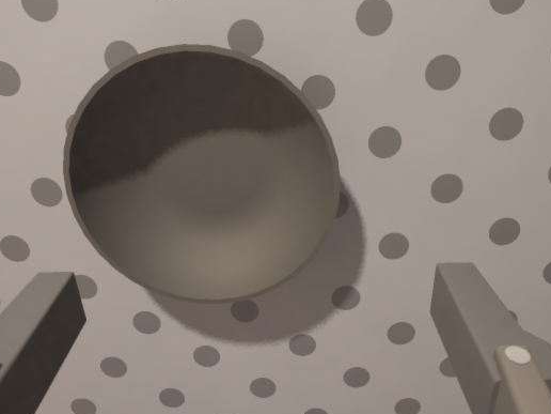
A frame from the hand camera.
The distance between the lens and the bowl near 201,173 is 28 centimetres.
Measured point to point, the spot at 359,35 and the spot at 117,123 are 13 centimetres apart.
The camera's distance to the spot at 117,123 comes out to 25 centimetres.
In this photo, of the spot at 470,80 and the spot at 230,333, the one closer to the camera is the spot at 470,80.
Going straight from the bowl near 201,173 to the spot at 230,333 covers 12 centimetres.
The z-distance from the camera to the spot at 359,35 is 25 centimetres.
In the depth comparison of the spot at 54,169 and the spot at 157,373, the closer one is the spot at 54,169.
